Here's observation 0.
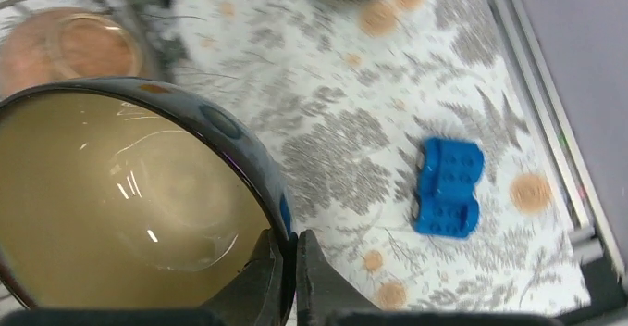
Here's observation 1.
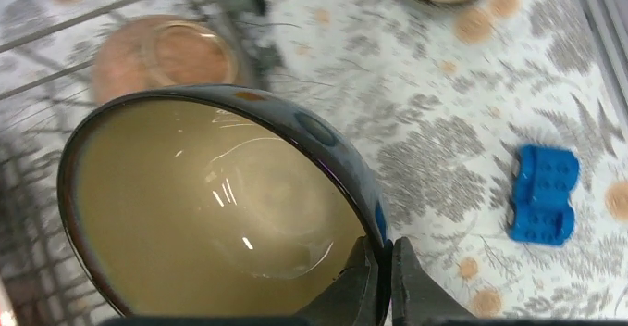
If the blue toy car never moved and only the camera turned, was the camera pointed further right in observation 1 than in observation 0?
no

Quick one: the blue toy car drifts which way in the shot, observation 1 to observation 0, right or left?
left

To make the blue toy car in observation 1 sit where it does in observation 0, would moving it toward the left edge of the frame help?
yes

